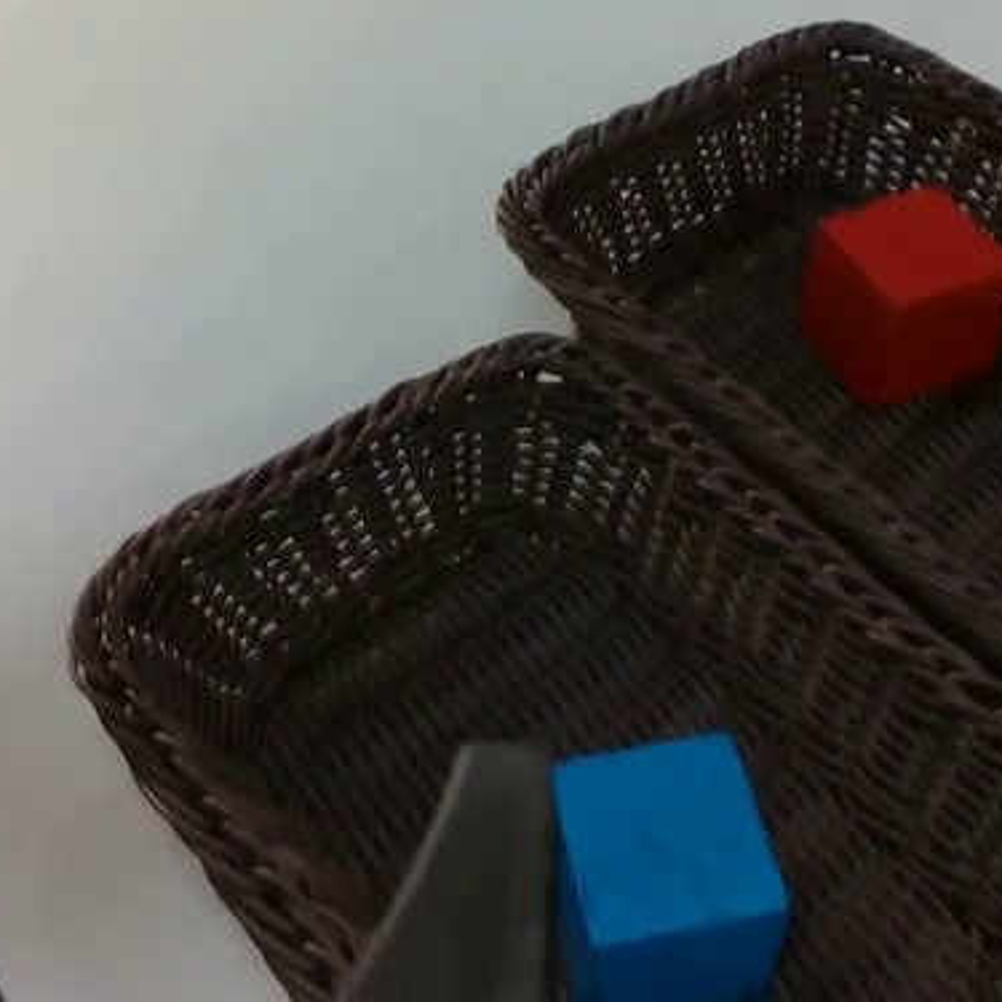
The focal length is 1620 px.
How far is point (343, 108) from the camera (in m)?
0.72
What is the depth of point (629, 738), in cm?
48.2
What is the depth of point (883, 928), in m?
0.44
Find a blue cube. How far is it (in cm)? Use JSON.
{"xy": [674, 901], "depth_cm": 39.0}
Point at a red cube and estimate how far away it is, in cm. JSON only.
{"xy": [904, 300], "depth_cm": 53.0}
